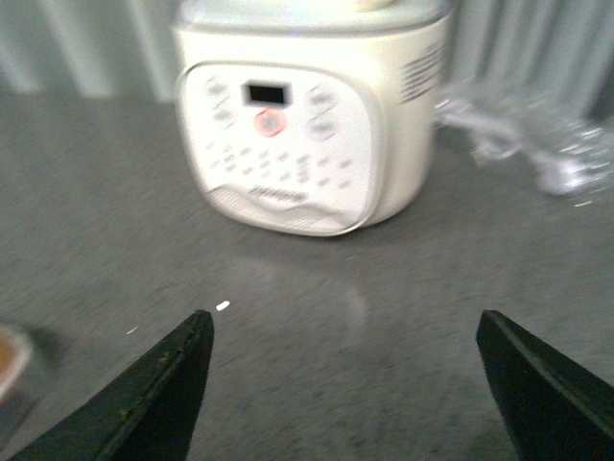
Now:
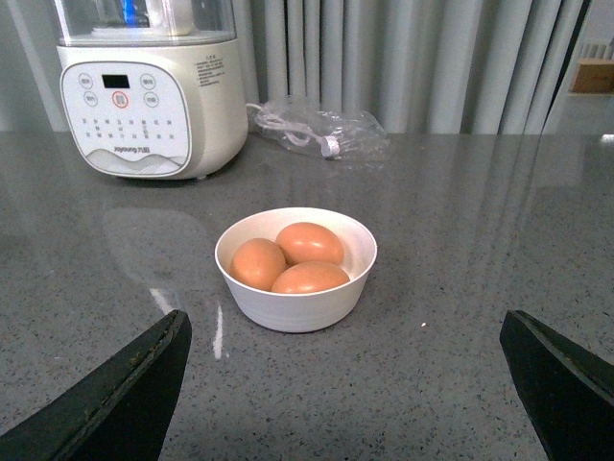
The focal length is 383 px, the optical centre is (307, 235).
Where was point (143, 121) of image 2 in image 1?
[303, 158]
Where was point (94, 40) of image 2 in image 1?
[236, 21]
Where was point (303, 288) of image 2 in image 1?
out of view
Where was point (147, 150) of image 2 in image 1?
[302, 198]
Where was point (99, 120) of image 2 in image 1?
[232, 149]
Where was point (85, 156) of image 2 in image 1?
[205, 192]
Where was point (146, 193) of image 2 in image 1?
[290, 250]
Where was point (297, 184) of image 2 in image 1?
[523, 256]
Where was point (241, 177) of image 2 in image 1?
[425, 225]
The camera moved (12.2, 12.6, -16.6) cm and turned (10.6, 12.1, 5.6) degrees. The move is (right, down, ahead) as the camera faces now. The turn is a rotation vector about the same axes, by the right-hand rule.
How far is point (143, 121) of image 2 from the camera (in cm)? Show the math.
Same point in image 1: (303, 158)
Lens distortion: small
With the camera's turn undone = (303, 158) rotated by (-10.6, -12.1, -5.6) degrees = (217, 234)
Shift in y = 234 - 121 = 113 px
Pixels from centre = 234 - 235 = -1 px
Depth = (focal length × move down - pixels from centre × move ahead) / shift = (383 × 12.6 - (-1) × (-16.6)) / 113 = (4825.8 - 16.6) / 113 = 4809.2 / 113 = 42.6 cm
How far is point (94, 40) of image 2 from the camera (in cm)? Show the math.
Same point in image 1: (236, 21)
Lens distortion: small
With the camera's turn undone = (236, 21) rotated by (-10.6, -12.1, -5.6) degrees = (140, 107)
Shift in y = 107 - 40 = 67 px
Pixels from centre = 107 - 235 = -128 px
Depth = (focal length × move down - pixels from centre × move ahead) / shift = (383 × 12.6 - (-128) × (-16.6)) / 67 = (4825.8 - 2124.8) / 67 = 2701 / 67 = 40.3 cm
